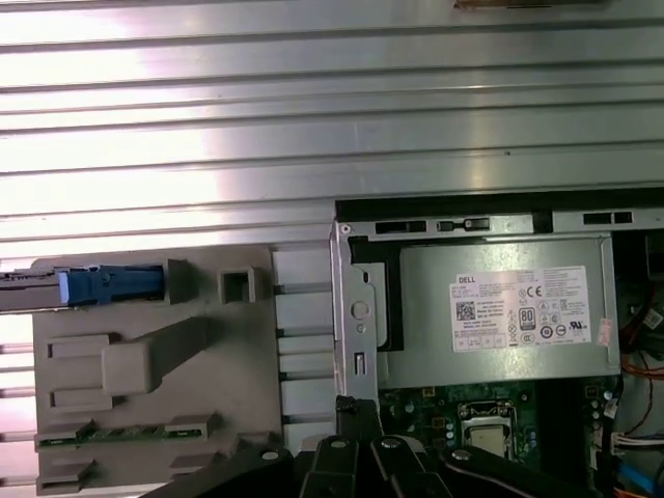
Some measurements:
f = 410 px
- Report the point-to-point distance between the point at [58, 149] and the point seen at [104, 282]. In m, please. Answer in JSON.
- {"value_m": 0.212}
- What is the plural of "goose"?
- The plural of "goose" is "geese".
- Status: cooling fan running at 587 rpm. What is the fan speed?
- The cooling fan is running at 587 rpm.
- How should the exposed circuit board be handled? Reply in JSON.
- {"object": "circuit board", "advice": "Avoid touching the components and guard against static discharge."}
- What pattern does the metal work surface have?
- It has long parallel grooves running across it.
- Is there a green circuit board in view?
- Yes, a green circuit board can be seen in the open computer case.
